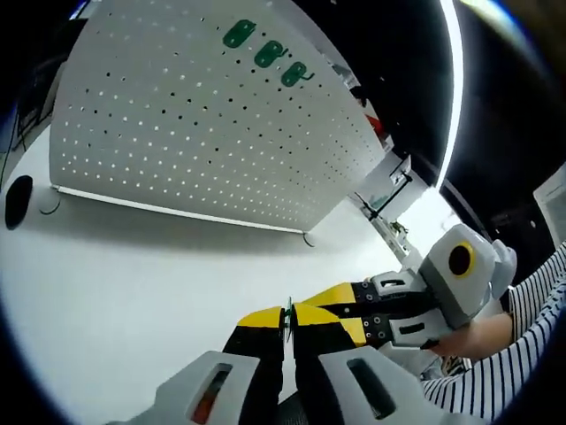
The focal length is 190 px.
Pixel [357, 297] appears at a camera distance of 126 mm.
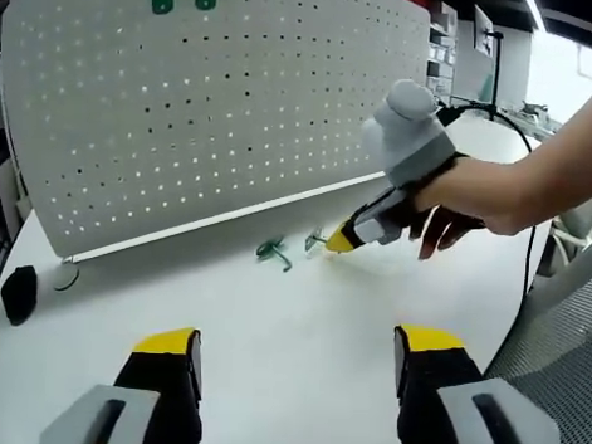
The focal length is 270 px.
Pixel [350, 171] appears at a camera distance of 481 mm.
